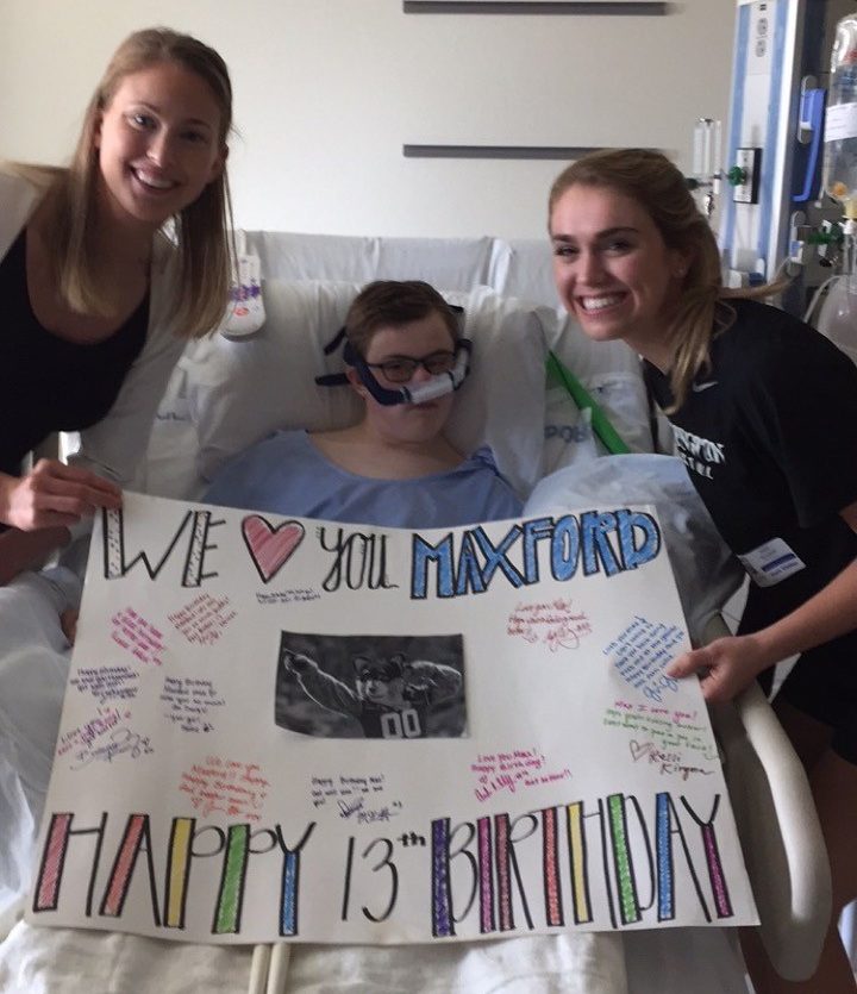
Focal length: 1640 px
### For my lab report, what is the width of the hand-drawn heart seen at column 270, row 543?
roughly 0.07 m

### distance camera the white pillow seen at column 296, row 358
roughly 2.56 m

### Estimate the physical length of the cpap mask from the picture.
roughly 0.22 m

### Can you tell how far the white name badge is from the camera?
roughly 1.99 m

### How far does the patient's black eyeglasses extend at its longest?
roughly 0.13 m

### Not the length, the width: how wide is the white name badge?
roughly 0.07 m

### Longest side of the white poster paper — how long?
roughly 0.72 m

